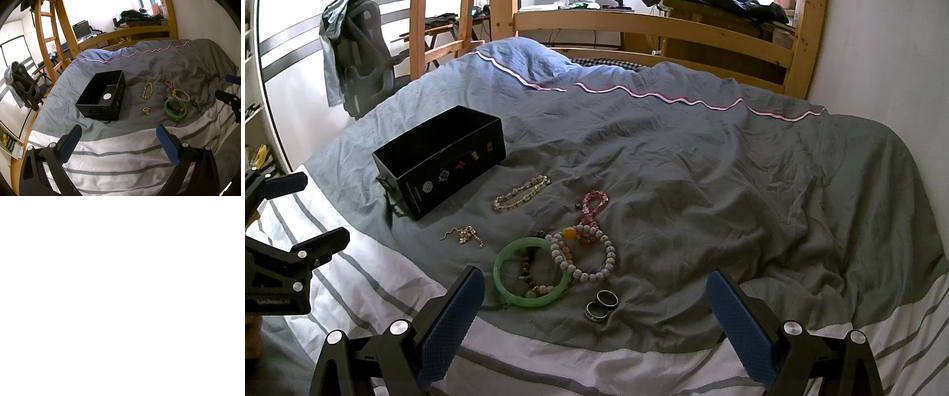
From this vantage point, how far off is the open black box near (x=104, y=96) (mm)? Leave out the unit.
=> 344
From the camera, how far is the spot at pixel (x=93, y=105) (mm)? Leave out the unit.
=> 233
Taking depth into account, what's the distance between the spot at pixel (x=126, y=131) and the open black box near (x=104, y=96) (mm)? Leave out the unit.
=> 181
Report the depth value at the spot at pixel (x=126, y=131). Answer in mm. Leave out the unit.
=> 202
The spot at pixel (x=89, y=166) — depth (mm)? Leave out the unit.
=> 167
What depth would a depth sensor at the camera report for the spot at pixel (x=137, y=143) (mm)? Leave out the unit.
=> 185
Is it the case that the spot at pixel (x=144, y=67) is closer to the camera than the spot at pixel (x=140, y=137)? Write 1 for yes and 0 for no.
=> 0
